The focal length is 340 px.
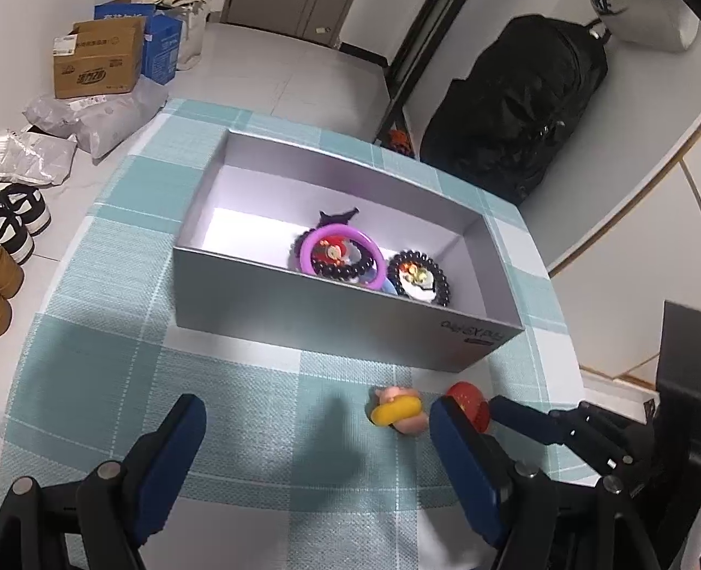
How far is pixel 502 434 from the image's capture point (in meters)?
0.20

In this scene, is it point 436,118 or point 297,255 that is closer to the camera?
point 297,255

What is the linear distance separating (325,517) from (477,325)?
0.398ft

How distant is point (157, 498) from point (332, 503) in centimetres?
10.1

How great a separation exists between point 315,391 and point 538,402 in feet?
0.62

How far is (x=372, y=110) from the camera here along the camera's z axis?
1481mm

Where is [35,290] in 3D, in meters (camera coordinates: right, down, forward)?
(-0.641, -0.008, 0.464)

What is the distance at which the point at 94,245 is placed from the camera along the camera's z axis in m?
0.16

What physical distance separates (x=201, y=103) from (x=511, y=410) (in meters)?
0.38

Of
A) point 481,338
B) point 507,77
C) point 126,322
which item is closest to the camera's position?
point 126,322

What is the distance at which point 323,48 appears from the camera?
1925 millimetres

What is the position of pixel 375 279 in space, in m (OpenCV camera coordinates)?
(0.015, -0.003, 0.200)

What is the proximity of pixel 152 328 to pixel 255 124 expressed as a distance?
0.23 m

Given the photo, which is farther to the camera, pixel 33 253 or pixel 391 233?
pixel 33 253

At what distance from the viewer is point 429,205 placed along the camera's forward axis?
0.728 feet

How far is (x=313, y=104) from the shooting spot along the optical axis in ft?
4.24

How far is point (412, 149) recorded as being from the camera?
3.848ft

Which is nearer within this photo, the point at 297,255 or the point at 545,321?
the point at 297,255

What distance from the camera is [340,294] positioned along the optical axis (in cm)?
13.9

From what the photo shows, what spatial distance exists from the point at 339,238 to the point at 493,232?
8.80 inches

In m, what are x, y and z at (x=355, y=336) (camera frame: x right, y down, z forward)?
(0.003, 0.026, 0.168)

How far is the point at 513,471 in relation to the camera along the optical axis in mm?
68

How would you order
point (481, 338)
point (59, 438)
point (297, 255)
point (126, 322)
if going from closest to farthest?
point (59, 438), point (126, 322), point (481, 338), point (297, 255)
